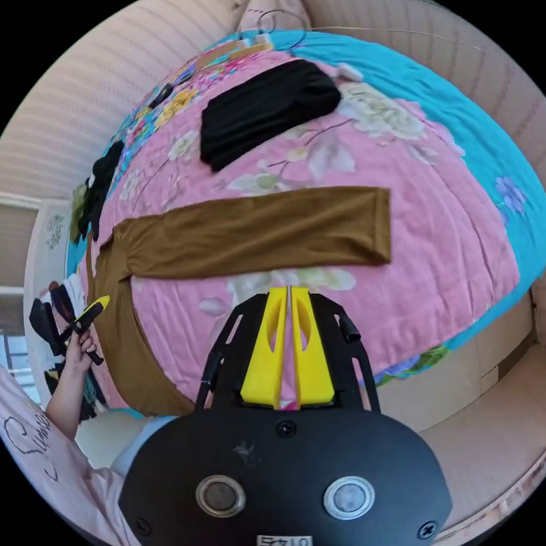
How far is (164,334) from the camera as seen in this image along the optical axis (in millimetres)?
278

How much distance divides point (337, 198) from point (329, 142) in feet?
0.322

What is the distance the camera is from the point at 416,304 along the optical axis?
0.494ft

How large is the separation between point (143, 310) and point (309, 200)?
370 millimetres

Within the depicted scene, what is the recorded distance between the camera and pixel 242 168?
26.4 centimetres

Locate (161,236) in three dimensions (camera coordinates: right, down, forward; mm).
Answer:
(-220, -74, 316)

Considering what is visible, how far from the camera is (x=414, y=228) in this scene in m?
0.160

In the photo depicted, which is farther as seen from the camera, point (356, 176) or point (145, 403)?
point (145, 403)

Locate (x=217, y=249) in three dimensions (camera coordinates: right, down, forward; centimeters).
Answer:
(-8.2, -3.4, 25.7)

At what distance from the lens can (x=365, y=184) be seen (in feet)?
0.616

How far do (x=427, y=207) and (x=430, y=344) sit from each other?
0.517ft

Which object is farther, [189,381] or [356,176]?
[189,381]

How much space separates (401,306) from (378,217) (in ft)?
0.340

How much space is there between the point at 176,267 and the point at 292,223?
0.207 m

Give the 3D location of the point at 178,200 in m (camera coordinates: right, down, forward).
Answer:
(-0.189, -0.145, 0.318)

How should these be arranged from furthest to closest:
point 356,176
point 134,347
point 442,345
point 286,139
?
point 134,347
point 286,139
point 356,176
point 442,345

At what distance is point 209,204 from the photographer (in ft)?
0.911

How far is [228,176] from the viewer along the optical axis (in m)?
0.274

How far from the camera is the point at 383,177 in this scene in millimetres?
179

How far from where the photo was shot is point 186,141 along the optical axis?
347 mm

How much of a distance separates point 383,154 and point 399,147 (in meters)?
0.029

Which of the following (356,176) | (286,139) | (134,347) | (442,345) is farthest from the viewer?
(134,347)

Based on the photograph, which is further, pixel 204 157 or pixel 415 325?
pixel 204 157
